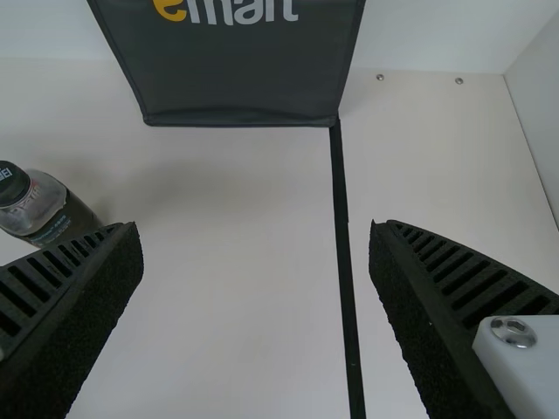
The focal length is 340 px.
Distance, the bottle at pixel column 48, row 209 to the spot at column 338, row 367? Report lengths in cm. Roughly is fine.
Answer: Approximately 35 cm.
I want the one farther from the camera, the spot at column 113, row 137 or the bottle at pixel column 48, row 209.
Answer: The spot at column 113, row 137.
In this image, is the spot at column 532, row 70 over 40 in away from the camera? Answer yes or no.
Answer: No.
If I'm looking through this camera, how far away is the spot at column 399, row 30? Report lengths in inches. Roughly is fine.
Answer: Approximately 21 in.
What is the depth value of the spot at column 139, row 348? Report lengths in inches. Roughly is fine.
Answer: Approximately 15 in.
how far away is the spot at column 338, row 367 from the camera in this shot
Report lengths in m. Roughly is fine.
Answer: Approximately 0.39 m.
